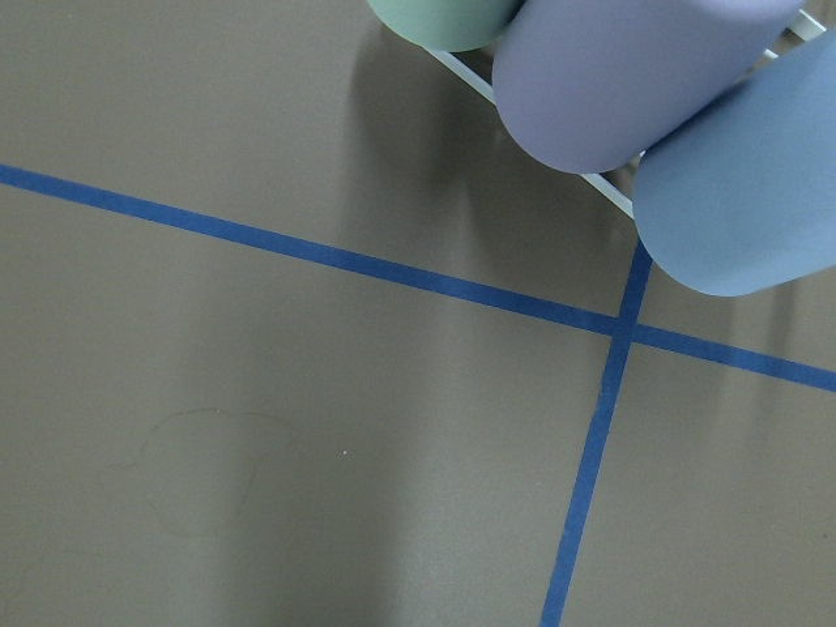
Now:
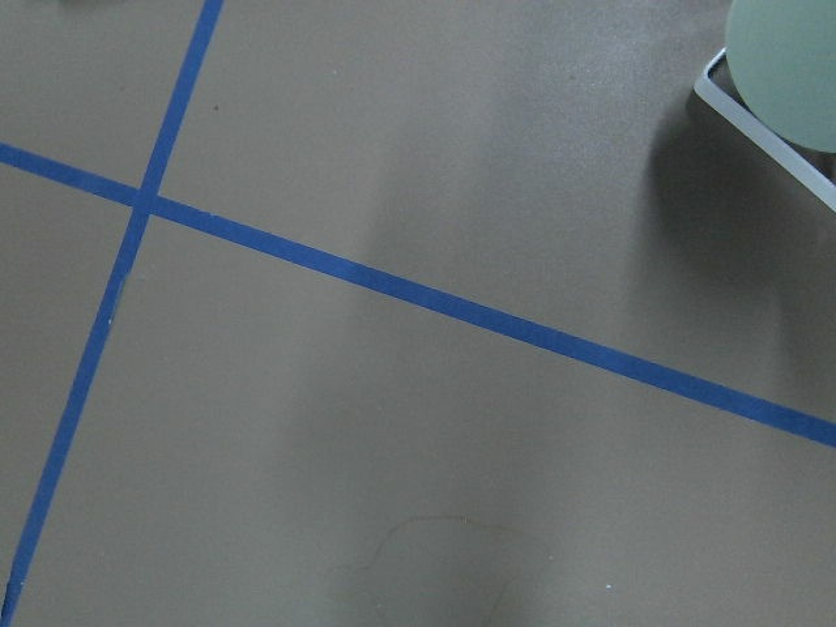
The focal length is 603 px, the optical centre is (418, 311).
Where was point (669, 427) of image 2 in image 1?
[385, 310]
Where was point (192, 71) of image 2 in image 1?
out of view
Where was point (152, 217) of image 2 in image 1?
out of view
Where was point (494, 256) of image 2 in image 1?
[226, 175]
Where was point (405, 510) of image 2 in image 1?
[165, 407]
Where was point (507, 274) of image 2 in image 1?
[239, 190]
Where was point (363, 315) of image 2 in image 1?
[114, 237]
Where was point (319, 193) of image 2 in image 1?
[66, 130]
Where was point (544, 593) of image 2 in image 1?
[291, 466]
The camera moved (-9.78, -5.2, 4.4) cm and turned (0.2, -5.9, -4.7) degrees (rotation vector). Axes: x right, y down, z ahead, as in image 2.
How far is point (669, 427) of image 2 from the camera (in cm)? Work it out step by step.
Same point in image 1: (385, 310)
Lens distortion: small
Corrected for the turn = (385, 310) rotated by (-0.2, 5.9, 4.7) degrees = (447, 312)
Shift in x = 447 - 669 = -222 px
Pixels from centre = 447 - 418 = 29 px
Depth = (focal length × move right - pixels from centre × move ahead) / shift = (603 × (-9.78) - 29 × 4.4) / (-222) = (-5897.34 - 127.6) / (-222) = -6024.94 / (-222) = 27.1 cm
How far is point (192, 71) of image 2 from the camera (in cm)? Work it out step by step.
Same point in image 1: out of view, so can't triangulate
Depth by eye ≈ 30.8 cm
